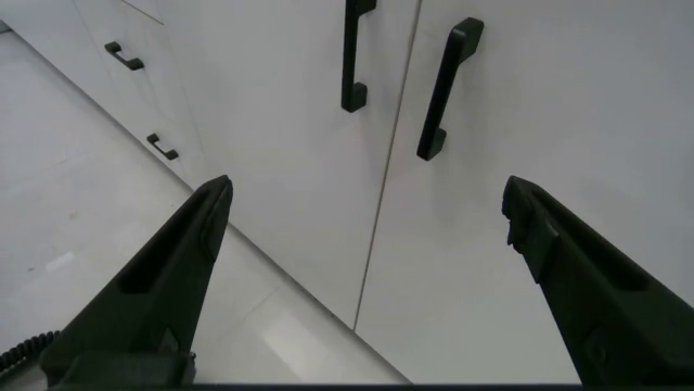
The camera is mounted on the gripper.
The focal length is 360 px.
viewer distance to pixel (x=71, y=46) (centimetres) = 89.7
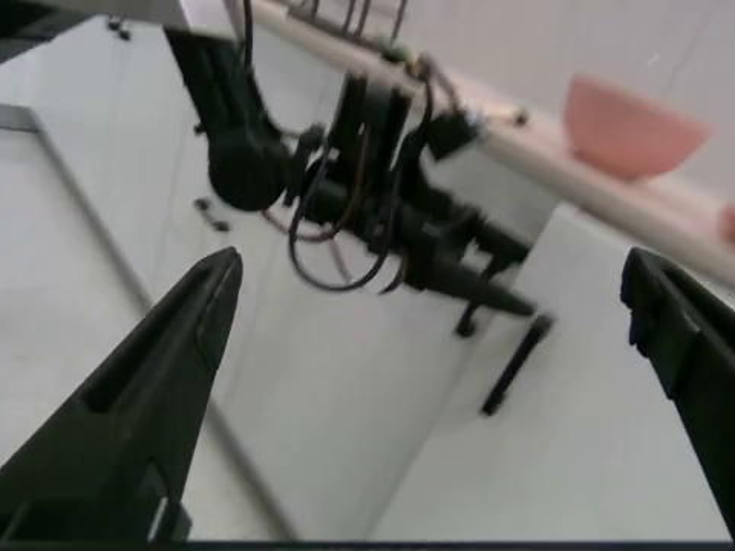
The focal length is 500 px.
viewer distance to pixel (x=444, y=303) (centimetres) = 54.4
